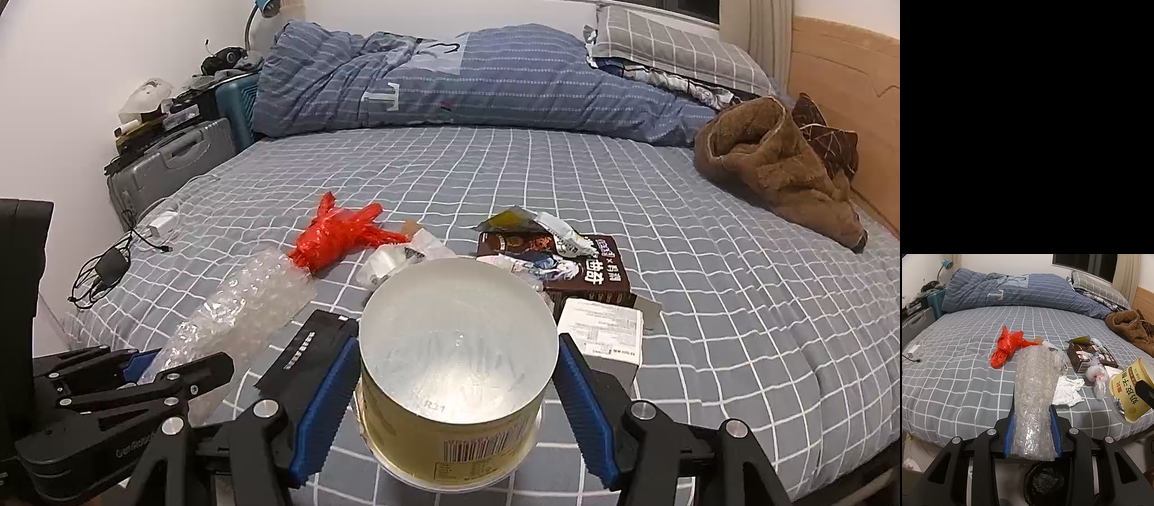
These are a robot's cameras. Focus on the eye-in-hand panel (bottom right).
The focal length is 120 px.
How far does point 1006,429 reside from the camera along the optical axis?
7.9 centimetres

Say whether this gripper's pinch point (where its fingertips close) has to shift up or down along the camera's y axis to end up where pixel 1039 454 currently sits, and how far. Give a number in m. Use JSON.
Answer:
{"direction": "down", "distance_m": 0.018}

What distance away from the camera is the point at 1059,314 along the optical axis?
724 mm

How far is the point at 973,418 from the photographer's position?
21.0cm

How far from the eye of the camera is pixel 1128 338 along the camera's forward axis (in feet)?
1.80

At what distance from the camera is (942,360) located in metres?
0.31

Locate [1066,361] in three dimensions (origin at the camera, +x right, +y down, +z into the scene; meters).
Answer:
(0.115, -0.056, 0.337)

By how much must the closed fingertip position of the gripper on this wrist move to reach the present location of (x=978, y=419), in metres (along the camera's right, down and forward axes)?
(-0.102, 0.041, 0.078)

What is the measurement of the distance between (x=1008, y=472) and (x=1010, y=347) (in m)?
0.64

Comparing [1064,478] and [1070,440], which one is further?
[1064,478]

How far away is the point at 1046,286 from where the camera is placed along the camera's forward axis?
2.284ft

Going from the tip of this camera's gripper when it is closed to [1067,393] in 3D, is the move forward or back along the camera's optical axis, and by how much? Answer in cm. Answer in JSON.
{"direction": "forward", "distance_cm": 11.5}

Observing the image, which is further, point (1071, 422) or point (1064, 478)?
point (1064, 478)

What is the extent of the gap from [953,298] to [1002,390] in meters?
0.91

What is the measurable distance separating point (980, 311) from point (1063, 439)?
906 millimetres

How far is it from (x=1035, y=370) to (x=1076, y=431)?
3.06 inches

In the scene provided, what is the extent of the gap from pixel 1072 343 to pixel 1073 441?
1.082ft

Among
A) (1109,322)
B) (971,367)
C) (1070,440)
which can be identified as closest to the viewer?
(1070,440)

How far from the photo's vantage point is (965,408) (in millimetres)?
221

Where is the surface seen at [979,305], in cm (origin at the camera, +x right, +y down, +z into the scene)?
(-40.2, -60.3, 77.2)

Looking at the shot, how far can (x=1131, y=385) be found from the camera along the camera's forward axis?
104mm

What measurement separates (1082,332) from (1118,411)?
1.726 ft

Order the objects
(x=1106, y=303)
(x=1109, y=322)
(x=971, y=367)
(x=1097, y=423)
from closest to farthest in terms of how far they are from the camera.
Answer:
(x=1097, y=423) → (x=971, y=367) → (x=1109, y=322) → (x=1106, y=303)

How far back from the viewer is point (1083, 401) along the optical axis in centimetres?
24.5

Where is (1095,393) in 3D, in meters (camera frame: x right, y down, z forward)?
(0.162, 0.031, 0.254)

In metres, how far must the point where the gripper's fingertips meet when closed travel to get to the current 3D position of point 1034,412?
0.04
